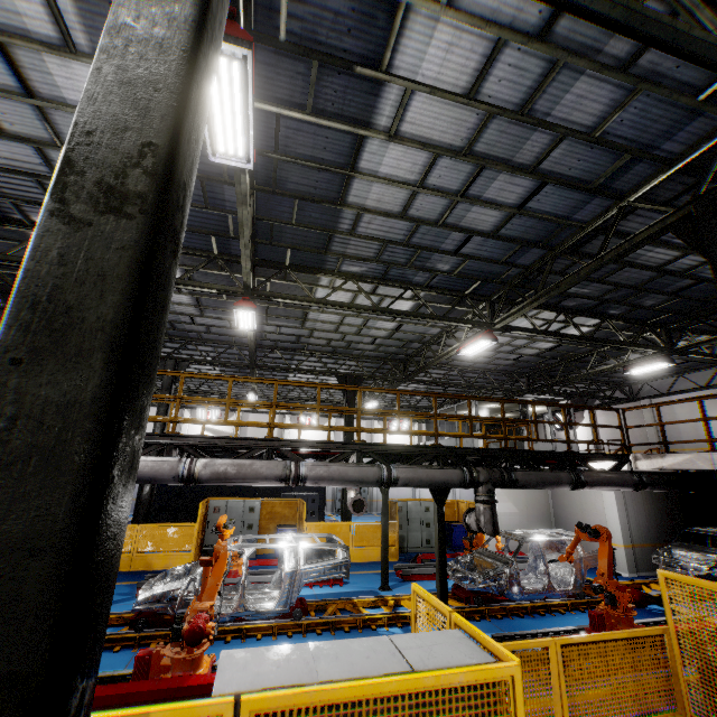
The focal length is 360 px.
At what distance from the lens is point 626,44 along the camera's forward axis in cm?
486

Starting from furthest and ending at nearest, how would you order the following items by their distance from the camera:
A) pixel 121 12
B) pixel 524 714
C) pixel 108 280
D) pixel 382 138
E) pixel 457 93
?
pixel 382 138, pixel 457 93, pixel 524 714, pixel 121 12, pixel 108 280

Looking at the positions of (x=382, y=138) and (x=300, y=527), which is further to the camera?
(x=300, y=527)

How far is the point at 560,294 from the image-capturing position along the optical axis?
11.5 meters

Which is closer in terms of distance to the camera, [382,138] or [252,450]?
[382,138]

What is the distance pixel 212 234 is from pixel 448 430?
100 feet

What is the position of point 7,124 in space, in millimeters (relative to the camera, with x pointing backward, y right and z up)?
(-6262, -6135, 4080)

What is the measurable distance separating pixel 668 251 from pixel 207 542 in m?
18.2

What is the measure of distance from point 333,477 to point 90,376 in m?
6.61

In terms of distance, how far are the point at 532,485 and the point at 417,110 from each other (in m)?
8.29

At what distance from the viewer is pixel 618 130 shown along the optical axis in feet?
19.9

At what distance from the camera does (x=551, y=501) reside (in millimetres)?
17281

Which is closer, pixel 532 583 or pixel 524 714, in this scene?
pixel 524 714

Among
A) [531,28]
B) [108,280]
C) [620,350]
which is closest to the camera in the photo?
[108,280]

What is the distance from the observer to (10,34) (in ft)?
16.1

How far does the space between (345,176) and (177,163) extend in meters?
6.12

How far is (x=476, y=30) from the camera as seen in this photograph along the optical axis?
4.75 meters

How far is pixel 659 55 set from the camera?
196 inches

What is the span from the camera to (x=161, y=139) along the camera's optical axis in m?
1.66

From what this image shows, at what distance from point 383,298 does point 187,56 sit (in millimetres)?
10392

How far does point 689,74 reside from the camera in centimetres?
521

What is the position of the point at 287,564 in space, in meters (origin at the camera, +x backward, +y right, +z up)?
(-8.27, -1.64, -4.74)

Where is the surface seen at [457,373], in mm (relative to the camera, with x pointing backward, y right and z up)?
(-19578, 5415, -826)
